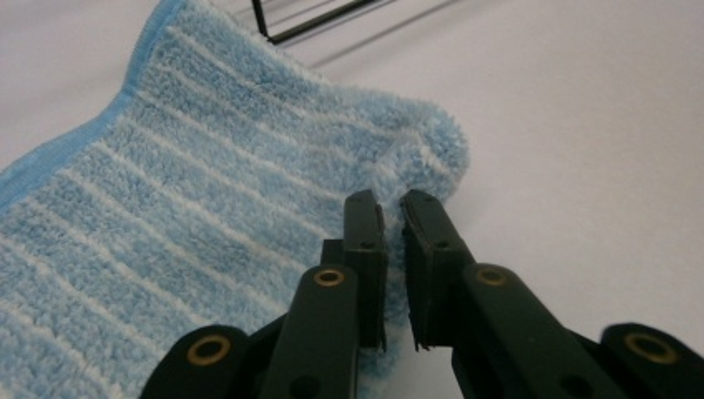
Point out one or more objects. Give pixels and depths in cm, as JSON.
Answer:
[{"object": "blue towel", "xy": [190, 190], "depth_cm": 13.4}]

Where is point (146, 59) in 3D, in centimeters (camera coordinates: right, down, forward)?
(-8.4, -5.8, 14.6)

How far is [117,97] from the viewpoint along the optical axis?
0.155 meters

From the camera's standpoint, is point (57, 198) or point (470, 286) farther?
point (57, 198)

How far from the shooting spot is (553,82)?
0.616 ft

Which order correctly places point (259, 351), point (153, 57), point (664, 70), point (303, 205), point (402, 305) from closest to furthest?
point (259, 351), point (402, 305), point (303, 205), point (153, 57), point (664, 70)

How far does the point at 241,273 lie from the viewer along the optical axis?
0.116 m

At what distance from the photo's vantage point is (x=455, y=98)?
179mm

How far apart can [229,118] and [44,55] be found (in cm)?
11.4

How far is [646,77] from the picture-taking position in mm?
193

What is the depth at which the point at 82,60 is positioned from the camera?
17.8 cm

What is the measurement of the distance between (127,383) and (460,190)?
0.135 meters

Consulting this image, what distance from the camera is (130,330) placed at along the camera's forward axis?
0.343 ft

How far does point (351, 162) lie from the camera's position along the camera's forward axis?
125mm

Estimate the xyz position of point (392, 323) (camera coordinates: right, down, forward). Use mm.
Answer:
(10, 32, 92)

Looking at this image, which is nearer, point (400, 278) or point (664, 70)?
point (400, 278)

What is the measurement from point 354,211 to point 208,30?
0.114 meters

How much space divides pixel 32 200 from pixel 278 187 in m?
0.088
